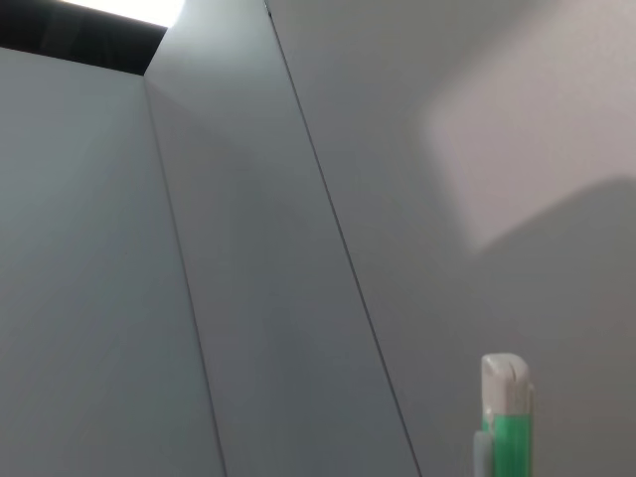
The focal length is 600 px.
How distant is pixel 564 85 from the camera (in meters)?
0.47

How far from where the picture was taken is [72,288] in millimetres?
903

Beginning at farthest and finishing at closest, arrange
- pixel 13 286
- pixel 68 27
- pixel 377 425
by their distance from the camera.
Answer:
1. pixel 68 27
2. pixel 13 286
3. pixel 377 425

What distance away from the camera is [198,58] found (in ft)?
3.20

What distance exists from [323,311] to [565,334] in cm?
31.5

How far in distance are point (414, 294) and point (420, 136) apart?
0.16 meters

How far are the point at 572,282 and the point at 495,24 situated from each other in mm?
228

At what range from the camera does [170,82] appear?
1.06m

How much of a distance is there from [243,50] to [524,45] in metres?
0.47

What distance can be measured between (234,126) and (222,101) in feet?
0.18

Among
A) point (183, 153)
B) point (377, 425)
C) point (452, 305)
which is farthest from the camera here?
point (183, 153)

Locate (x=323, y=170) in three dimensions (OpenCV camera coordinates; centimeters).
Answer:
(-0.2, -8.3, 71.9)

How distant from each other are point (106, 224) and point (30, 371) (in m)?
0.26

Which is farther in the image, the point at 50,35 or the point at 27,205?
the point at 50,35

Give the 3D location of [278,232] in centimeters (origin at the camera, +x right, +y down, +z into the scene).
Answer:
(-6.2, -1.0, 80.1)

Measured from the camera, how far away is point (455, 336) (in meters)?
0.57

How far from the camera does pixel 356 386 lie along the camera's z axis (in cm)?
68.0

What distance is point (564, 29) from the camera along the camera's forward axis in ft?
1.54

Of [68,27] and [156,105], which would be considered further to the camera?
[68,27]

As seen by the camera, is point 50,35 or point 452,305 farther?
point 50,35

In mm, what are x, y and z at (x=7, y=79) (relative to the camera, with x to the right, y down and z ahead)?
(-511, -259, 979)

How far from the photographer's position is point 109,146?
1040 mm

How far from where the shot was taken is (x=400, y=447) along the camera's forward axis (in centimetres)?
62.5
